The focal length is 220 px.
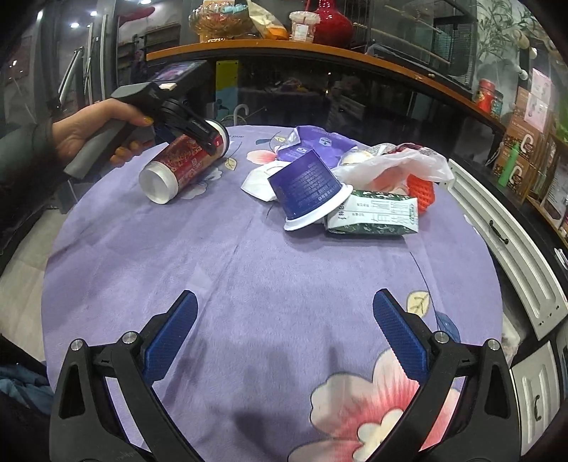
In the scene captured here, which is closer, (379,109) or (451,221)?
(451,221)

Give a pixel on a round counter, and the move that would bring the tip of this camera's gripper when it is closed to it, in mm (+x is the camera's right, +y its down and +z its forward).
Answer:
(248, 256), offset (-39, -8, 94)

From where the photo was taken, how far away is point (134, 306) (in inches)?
6.20

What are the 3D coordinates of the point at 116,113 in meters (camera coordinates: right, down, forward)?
(-0.178, -0.122, 0.154)

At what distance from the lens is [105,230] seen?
0.23 m

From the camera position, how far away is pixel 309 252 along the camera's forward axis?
235 millimetres

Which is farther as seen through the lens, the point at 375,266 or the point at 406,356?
the point at 375,266

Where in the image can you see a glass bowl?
(220,19)

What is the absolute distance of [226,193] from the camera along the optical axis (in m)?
0.31

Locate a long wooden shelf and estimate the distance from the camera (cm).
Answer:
(319,48), 47.3 cm

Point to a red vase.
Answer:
(332, 23)

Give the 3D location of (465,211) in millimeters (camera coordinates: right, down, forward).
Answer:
(690, -67, 617)

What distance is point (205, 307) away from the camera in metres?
0.17

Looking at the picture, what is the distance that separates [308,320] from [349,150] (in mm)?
300

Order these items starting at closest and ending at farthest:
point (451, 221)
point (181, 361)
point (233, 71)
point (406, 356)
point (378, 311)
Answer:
point (406, 356), point (378, 311), point (181, 361), point (451, 221), point (233, 71)

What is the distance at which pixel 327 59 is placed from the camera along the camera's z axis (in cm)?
53.9

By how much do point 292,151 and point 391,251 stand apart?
0.27 meters

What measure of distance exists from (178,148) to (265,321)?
25.9 centimetres

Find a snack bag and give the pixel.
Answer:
[264, 21]

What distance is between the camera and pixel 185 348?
0.14 metres

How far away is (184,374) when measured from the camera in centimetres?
12.4

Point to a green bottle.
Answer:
(508, 166)

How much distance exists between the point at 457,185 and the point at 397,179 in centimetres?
69.5
